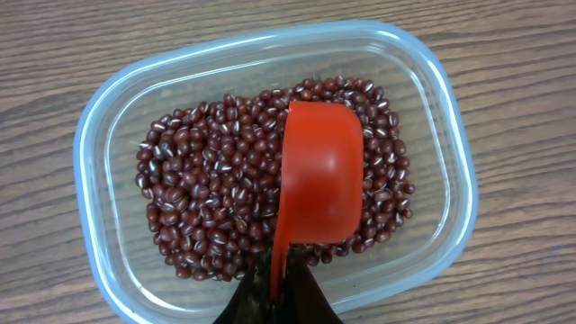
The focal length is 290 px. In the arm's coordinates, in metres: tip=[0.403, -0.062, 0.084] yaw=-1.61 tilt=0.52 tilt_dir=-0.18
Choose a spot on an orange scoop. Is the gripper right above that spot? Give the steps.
Orange scoop: at (322, 156)
Spot straight below the gripper: (274, 228)
Offset right in the image ≈ 0.012 m
Offset up in the image ≈ 0.036 m
Image right, in the arm's axes = (cos(yaw), sin(yaw)) = (cos(-1.61), sin(-1.61)) = (-0.039, -0.999)
Image up, in the arm's axes = (-sin(yaw), cos(yaw)) = (0.999, -0.039)
Move = offset right × image right + offset up × image up = 0.012 × (-0.039, -0.999) + 0.036 × (0.999, -0.039) = (0.035, -0.013) m
Goal = tip + move = (0.403, -0.062) + (0.035, -0.013) = (0.438, -0.075) m
Length of the move = √(0.035² + (-0.013)²) = 0.037 m
Lined up (within 0.02 m)? 0.037 ≥ 0.02, so no
